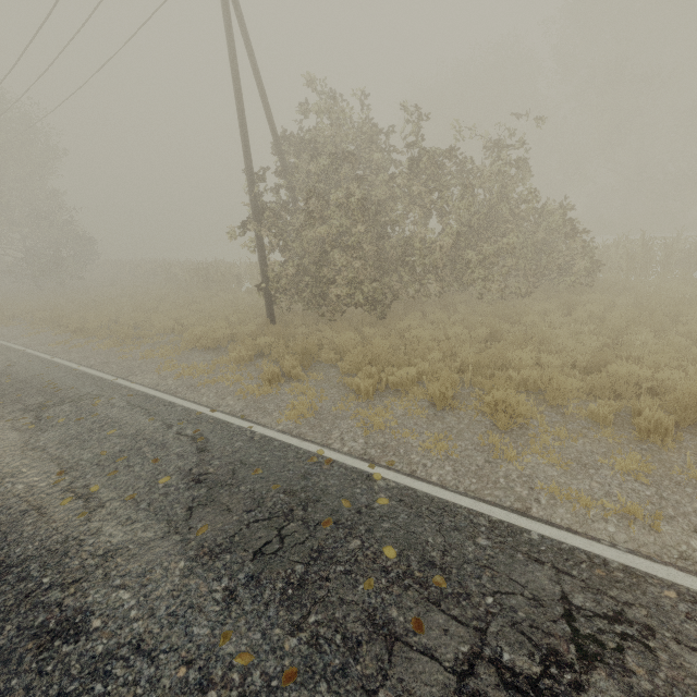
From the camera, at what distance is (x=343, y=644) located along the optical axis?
294 cm

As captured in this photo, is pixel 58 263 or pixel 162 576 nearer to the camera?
pixel 162 576

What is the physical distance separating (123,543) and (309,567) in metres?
2.31

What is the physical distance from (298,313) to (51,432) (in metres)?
8.46

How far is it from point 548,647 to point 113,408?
832 centimetres

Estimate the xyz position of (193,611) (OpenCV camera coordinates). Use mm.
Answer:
(-1473, 2497, 3309)

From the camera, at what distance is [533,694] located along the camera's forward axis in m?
2.53

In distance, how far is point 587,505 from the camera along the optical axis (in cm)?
422

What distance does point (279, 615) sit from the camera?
3197 mm

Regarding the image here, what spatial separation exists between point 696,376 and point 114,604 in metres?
9.45

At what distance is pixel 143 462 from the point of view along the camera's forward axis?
5633 millimetres

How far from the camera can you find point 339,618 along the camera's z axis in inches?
123

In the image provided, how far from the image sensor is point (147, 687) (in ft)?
9.12

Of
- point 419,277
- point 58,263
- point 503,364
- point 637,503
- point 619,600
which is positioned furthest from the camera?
point 58,263

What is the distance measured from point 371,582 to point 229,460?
301 cm

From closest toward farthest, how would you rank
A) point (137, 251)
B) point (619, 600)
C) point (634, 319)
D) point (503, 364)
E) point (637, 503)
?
point (619, 600), point (637, 503), point (503, 364), point (634, 319), point (137, 251)

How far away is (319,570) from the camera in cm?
360

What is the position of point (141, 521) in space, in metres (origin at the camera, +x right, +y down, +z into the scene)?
(-2.64, 2.20, 4.44)

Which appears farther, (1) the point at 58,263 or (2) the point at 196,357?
(1) the point at 58,263

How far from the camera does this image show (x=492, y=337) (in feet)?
31.5

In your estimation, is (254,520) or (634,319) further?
(634,319)
